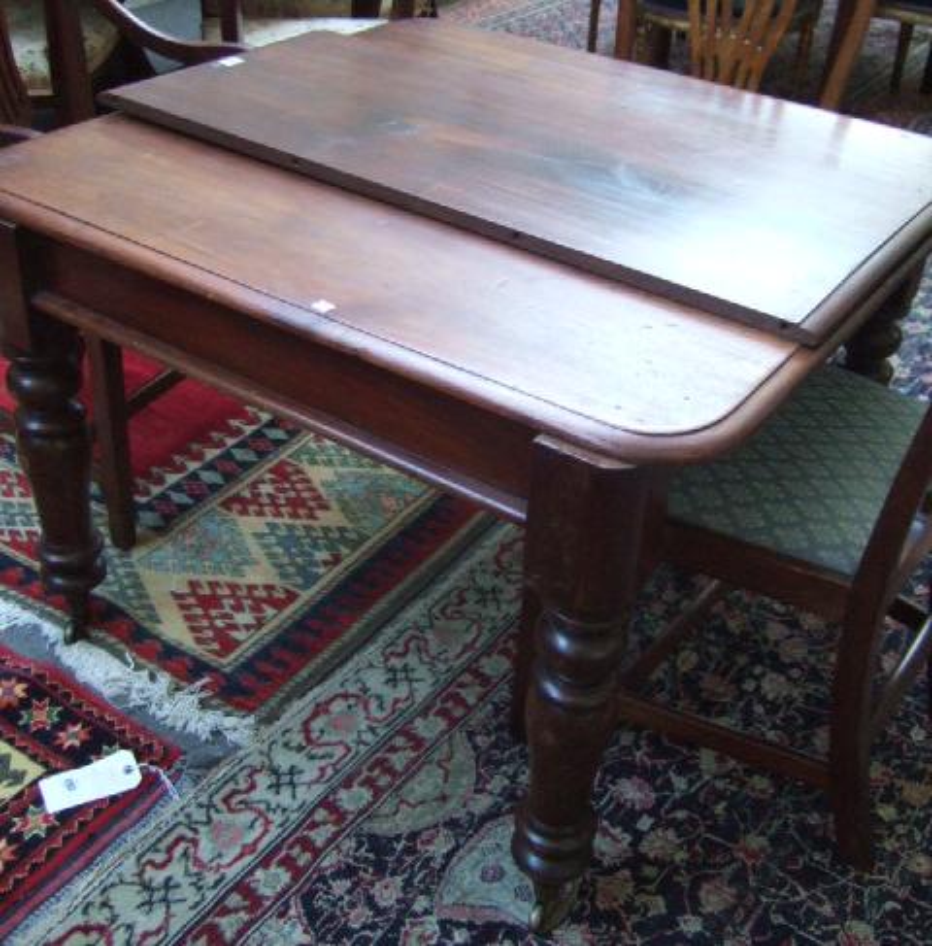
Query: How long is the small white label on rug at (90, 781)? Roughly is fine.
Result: 16 centimeters
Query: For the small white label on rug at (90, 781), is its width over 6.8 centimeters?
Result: no
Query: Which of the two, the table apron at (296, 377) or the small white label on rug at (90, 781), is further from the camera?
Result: the small white label on rug
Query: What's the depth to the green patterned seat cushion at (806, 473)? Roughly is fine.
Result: 272 centimeters
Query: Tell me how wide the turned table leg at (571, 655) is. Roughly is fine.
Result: 10 centimeters
